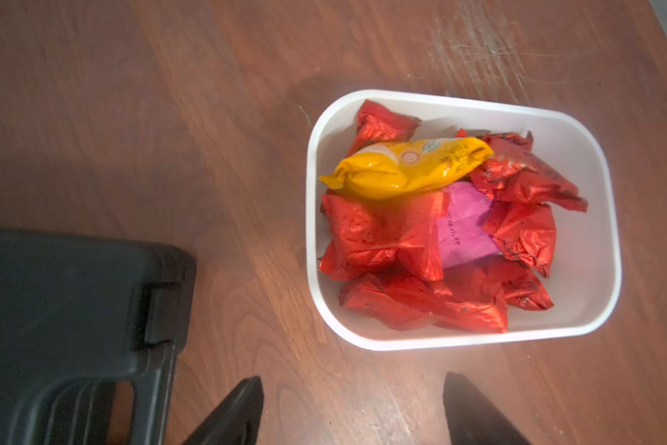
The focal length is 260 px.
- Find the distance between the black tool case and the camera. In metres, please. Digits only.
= 0.137
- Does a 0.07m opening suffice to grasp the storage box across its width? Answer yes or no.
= No
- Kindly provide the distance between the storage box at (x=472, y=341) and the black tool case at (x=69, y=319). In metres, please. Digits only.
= 0.236
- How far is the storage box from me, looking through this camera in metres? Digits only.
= 0.177
